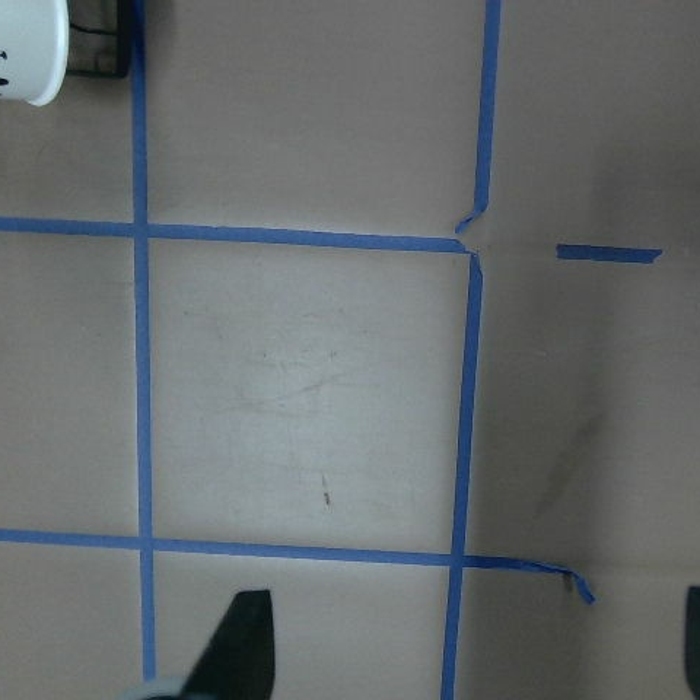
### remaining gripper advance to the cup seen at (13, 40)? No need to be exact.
About 8 inches, forward only.

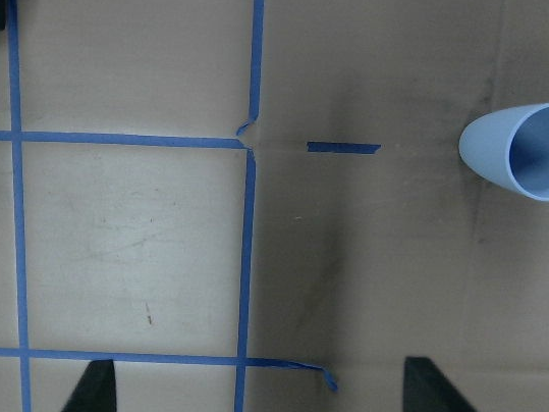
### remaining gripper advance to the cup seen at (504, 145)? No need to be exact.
About 9 inches, forward only.

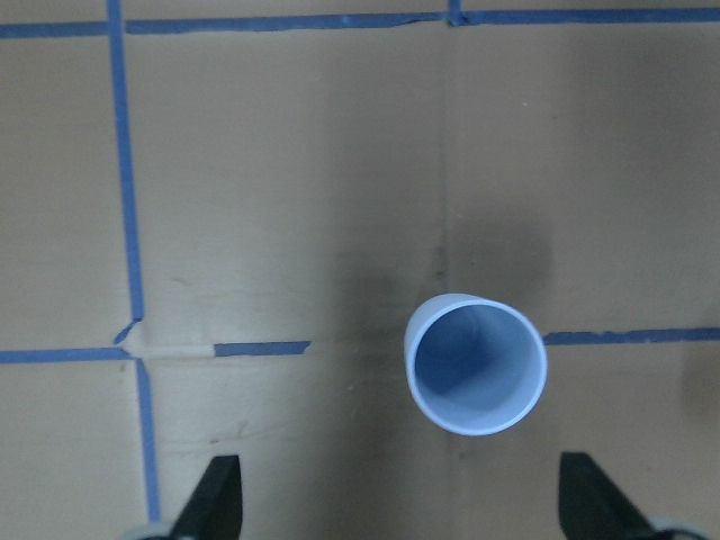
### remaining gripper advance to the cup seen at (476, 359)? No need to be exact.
About 9 inches, forward only.

